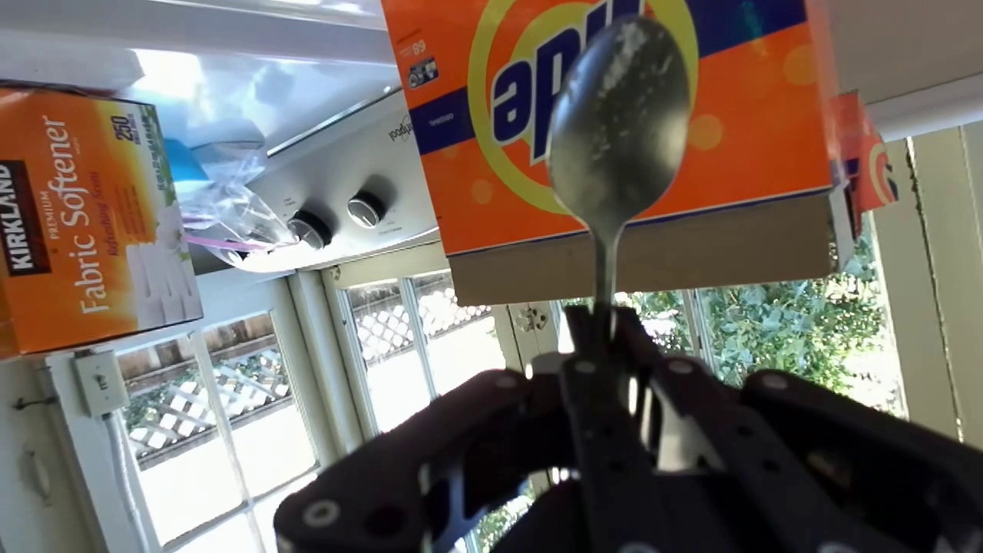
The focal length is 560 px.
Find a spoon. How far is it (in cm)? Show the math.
Location: (619, 124)
Edges: (547, 143), (664, 191)
Span in the image = sqrt((664 - 547)^2 + (191 - 143)^2) = 126 px
Physical span ≈ 3.4 cm
Distance = focal length * physical span / span in the image = 560 * 3.4 / 126 = 15.1 cm
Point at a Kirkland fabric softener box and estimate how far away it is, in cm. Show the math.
Location: (97, 275)
Edges: (101, 99), (101, 339)
Span in the image = 339 - 99 = 240 px
Physical span ≈ 18.5 cm
Distance = focal length * physical span / span in the image = 560 * 18.5 / 240 = 43.2 cm
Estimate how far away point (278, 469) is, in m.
2.10
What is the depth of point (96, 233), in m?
0.41
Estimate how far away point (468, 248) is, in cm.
35.4
